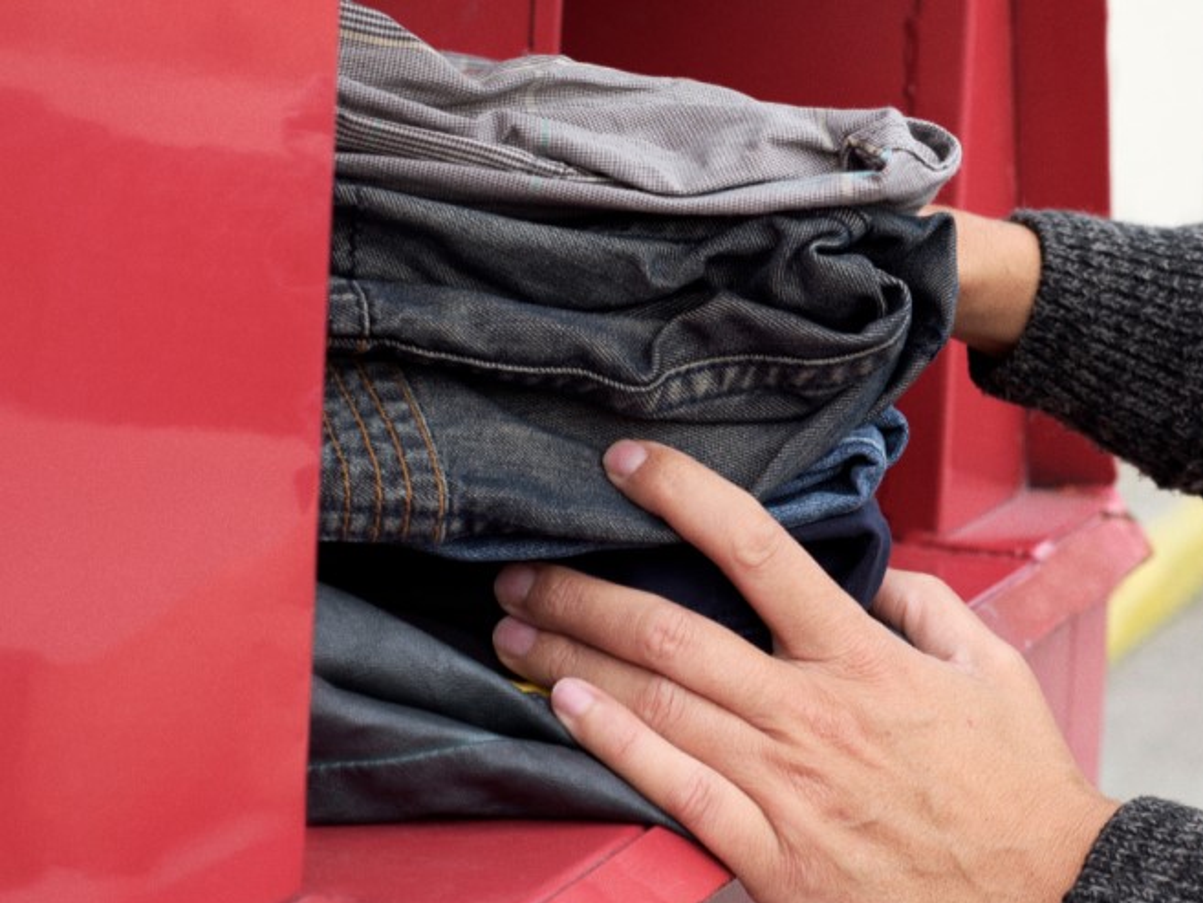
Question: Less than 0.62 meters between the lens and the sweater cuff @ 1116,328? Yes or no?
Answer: no

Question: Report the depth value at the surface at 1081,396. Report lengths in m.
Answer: ~0.967 meters

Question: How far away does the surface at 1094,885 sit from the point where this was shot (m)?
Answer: ~0.795 meters

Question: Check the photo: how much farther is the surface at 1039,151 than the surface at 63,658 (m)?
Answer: ~0.506 meters

